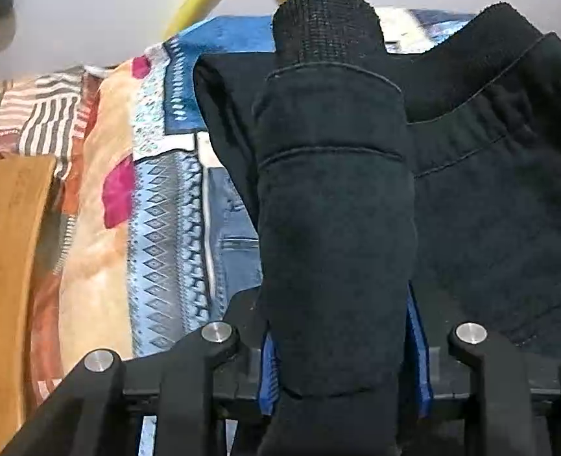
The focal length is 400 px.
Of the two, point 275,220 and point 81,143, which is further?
point 81,143

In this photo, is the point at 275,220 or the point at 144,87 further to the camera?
the point at 144,87

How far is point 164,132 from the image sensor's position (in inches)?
18.64

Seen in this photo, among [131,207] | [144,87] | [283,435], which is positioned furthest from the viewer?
[144,87]

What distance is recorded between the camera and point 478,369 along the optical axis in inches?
2.66

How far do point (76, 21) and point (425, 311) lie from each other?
1.452 meters

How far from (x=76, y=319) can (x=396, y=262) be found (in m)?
0.367

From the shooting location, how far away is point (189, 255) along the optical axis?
0.400 metres

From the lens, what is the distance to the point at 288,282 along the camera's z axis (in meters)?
0.082

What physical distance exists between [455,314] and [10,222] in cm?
53.4

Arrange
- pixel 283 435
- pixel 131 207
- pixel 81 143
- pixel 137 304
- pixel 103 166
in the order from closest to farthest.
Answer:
pixel 283 435, pixel 137 304, pixel 131 207, pixel 103 166, pixel 81 143

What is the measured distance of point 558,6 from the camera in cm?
127.5

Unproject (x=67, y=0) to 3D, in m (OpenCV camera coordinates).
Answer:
(-0.760, -0.707, 1.045)

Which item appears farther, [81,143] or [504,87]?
[81,143]

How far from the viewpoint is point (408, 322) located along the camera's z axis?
3.35 inches

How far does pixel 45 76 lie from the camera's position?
67.6 cm

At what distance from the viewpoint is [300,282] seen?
81mm

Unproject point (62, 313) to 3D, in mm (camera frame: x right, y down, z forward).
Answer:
(-231, 98, 370)

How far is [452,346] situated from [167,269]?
0.348 meters

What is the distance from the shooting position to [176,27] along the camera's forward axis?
120.1 centimetres

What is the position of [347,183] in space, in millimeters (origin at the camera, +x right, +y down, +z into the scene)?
(14, -9, 80)

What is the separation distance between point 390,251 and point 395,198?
0.46 inches

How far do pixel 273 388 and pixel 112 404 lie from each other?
3.3cm
